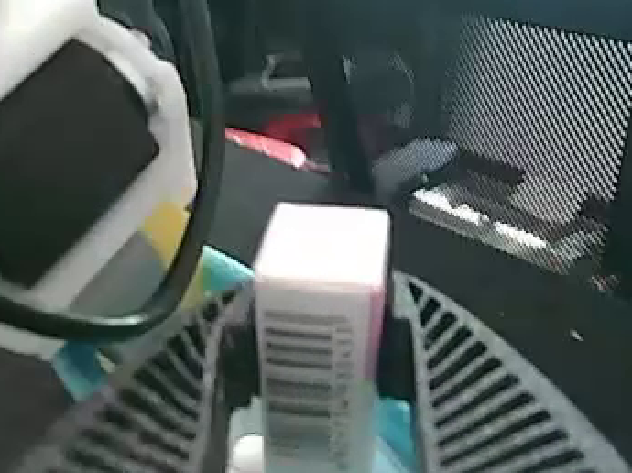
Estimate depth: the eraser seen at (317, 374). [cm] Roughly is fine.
12 cm
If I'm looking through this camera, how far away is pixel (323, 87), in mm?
573 mm
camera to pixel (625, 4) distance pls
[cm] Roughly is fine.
42 cm
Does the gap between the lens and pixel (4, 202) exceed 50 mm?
yep
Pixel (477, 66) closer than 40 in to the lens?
yep
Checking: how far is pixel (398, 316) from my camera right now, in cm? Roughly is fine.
12 cm
